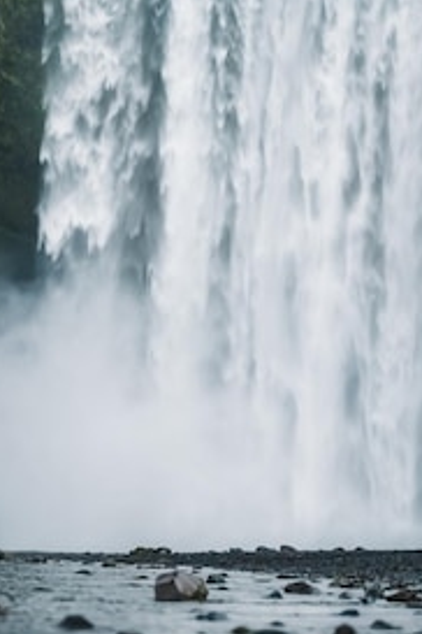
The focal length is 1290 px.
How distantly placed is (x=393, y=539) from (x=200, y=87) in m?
17.0

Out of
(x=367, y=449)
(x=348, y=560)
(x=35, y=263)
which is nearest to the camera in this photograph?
(x=348, y=560)

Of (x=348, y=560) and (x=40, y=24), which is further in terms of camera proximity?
(x=40, y=24)

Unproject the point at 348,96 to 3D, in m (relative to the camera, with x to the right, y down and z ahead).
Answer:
(4.53, -7.23, 42.40)

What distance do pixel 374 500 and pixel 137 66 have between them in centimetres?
1773

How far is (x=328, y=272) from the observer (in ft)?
135

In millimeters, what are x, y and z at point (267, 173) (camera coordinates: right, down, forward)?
(1899, -4788, 43095)

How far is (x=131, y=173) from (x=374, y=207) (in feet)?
29.1

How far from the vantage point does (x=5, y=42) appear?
49538mm

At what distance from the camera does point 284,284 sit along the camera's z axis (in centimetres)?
4178

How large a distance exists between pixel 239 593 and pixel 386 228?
28578mm

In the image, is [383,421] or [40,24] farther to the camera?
[40,24]

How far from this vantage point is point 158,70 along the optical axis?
150ft

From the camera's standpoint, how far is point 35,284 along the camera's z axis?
47248 mm

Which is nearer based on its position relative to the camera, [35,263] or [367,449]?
[367,449]

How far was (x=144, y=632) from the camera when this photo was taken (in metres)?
8.68

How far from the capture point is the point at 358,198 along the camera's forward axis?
136ft

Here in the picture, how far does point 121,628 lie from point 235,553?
19.9 metres

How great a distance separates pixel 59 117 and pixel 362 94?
1138 centimetres

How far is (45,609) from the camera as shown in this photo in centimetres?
1060

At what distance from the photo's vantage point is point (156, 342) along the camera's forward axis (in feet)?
142

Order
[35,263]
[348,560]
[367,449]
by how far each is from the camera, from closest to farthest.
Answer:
[348,560]
[367,449]
[35,263]

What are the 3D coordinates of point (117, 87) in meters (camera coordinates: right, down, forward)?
(-3.35, -8.20, 46.41)
